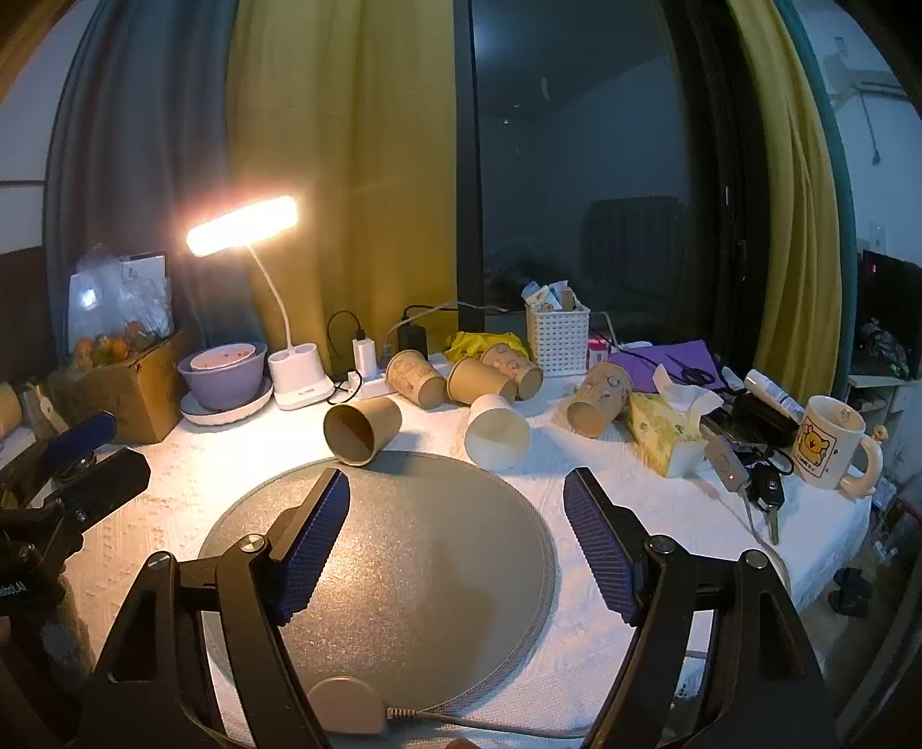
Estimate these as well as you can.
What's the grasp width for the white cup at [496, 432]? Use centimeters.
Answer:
Around 8.0 cm, I'd say.
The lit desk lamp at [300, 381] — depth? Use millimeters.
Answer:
Its depth is about 548 mm.
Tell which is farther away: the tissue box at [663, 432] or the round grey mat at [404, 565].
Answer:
It's the tissue box.
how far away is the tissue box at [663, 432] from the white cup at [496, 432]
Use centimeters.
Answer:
roughly 18.8 cm
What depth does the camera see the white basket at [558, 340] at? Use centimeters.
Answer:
I'd say 57.9 cm.
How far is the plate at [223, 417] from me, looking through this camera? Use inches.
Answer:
The depth is 17.9 in.
